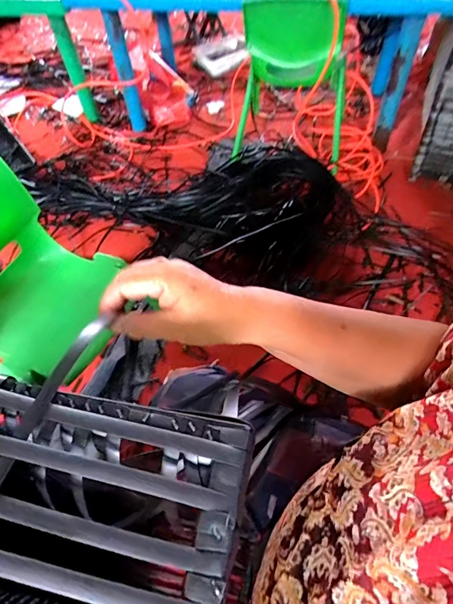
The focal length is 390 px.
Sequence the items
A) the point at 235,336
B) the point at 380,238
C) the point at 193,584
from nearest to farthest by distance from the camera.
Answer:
1. the point at 193,584
2. the point at 235,336
3. the point at 380,238

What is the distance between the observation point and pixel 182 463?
20.2 cm

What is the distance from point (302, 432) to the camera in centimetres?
43.7

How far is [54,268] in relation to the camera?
0.839 meters

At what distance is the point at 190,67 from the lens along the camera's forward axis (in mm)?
1893

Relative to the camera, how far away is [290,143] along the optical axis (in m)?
1.400

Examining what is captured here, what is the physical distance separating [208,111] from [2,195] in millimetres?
1114

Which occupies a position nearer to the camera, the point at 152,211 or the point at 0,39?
the point at 152,211

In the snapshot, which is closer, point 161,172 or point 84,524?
point 84,524

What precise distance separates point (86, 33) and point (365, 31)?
155.9 centimetres

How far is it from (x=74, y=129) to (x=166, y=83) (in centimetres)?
42.6

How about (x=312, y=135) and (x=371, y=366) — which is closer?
(x=371, y=366)

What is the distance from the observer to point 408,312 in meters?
1.013

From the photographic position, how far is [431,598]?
203 millimetres

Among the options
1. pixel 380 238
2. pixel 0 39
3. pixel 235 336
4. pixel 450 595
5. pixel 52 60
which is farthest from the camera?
pixel 0 39

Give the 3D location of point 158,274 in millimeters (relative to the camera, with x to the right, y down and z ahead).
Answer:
(-53, -22, 303)

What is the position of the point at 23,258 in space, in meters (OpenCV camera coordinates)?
(-0.429, -0.093, 0.814)

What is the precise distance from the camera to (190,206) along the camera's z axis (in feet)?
3.939

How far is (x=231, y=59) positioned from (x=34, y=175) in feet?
3.103

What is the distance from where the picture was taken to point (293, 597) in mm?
284

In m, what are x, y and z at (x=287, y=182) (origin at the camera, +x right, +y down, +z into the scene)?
(0.195, -0.381, 1.220)

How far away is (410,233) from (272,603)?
1080 mm

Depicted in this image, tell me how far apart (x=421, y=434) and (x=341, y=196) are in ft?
3.673
